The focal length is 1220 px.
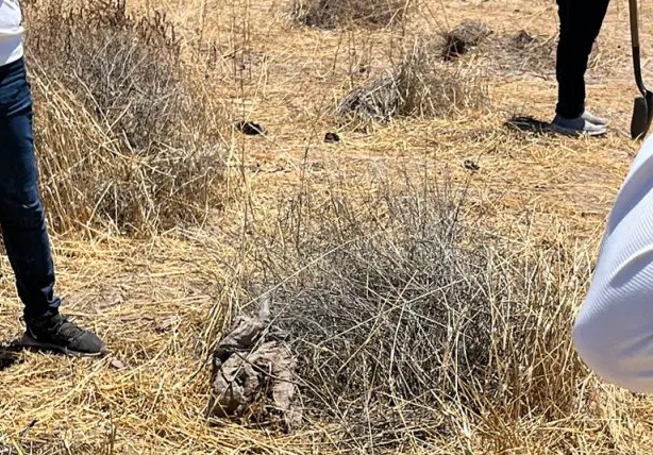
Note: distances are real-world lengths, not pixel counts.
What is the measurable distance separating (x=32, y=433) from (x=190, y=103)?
2779 millimetres

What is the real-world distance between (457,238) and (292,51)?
15.7ft

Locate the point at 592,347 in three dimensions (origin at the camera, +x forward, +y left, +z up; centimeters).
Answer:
(102, -23, -10)

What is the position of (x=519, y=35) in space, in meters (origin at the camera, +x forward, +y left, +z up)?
(9.10, -1.45, 1.44)

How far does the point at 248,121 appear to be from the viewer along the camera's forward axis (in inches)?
273

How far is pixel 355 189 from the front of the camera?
17.7ft

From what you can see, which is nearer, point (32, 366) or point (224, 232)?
point (32, 366)

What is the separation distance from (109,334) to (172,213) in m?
1.19

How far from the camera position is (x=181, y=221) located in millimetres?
5514

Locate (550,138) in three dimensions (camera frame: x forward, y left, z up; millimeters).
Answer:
(6837, -1268, 503)

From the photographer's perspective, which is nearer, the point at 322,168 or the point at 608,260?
the point at 608,260

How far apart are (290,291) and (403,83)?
353 centimetres

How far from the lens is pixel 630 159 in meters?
6.54

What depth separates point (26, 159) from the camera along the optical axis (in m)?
4.02

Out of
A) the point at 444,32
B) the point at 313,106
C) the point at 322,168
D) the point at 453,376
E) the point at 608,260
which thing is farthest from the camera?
the point at 444,32

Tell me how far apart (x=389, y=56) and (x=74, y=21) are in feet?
8.57

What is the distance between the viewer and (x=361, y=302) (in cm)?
392

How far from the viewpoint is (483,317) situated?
3.83 m

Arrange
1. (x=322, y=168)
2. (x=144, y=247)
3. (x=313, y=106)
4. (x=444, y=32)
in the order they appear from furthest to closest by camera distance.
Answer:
(x=444, y=32), (x=313, y=106), (x=322, y=168), (x=144, y=247)

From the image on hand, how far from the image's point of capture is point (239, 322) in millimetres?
3970

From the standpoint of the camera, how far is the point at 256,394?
149 inches

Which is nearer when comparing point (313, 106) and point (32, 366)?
point (32, 366)

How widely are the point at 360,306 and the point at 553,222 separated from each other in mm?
1701
